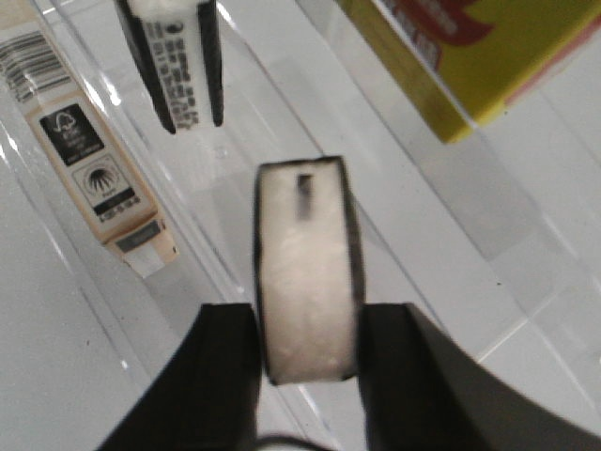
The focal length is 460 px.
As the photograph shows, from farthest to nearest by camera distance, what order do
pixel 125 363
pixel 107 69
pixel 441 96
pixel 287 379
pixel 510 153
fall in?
pixel 510 153, pixel 107 69, pixel 125 363, pixel 441 96, pixel 287 379

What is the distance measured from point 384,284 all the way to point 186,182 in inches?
5.04

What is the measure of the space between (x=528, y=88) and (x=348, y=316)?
68 millimetres

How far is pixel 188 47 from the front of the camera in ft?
0.467

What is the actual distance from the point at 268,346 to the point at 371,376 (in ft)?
0.077

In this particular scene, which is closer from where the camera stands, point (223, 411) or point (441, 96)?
point (223, 411)

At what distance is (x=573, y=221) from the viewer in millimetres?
302

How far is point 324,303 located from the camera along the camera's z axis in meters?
0.101

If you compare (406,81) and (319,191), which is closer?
(319,191)

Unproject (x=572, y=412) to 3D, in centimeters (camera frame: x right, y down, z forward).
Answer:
(15.8, 11.4, 26.8)

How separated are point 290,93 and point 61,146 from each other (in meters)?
0.155

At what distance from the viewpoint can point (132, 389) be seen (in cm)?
23.3

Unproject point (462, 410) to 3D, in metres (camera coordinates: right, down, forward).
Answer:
(0.026, 0.031, 0.074)

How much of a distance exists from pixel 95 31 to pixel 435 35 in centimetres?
22.8

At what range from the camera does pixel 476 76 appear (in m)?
0.106

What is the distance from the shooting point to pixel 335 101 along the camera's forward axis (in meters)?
0.296

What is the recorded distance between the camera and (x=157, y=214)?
175 millimetres

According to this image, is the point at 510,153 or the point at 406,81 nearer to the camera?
the point at 406,81

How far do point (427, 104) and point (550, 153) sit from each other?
229 mm

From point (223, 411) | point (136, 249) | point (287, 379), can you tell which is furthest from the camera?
point (136, 249)

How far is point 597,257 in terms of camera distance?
298 millimetres

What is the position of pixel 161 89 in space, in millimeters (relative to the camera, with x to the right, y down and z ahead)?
(-47, -43, 160)

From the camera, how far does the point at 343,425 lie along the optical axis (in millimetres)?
245
